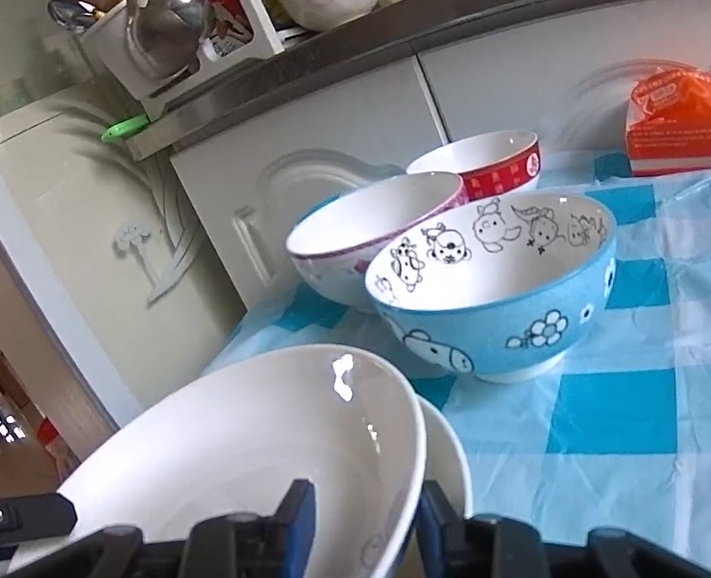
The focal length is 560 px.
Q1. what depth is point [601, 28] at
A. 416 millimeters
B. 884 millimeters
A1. A

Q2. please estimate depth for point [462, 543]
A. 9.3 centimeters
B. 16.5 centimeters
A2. A

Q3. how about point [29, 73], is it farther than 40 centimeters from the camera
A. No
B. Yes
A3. B

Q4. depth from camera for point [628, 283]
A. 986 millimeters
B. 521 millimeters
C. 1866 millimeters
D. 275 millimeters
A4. D

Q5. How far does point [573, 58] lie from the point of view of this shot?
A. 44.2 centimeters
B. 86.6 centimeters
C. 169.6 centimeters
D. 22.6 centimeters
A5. A

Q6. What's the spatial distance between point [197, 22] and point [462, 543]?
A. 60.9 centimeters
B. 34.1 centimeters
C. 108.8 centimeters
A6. A

